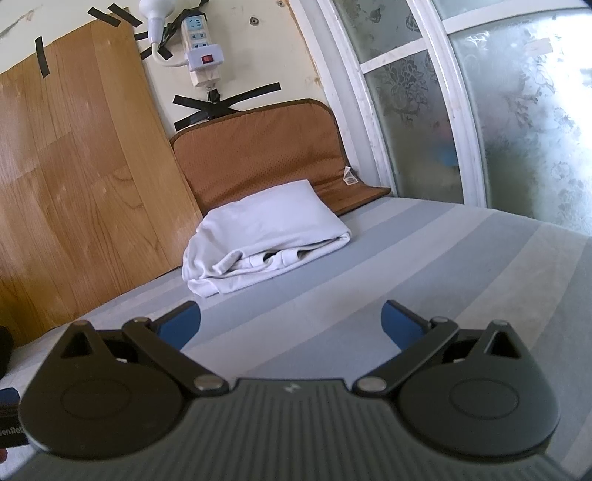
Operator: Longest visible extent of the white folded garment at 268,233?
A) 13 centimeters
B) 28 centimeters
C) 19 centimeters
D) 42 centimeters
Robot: C)
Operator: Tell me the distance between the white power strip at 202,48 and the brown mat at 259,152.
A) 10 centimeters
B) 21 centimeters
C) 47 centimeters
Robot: B)
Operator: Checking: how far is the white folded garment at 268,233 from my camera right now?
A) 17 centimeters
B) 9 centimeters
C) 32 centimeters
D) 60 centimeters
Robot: C)
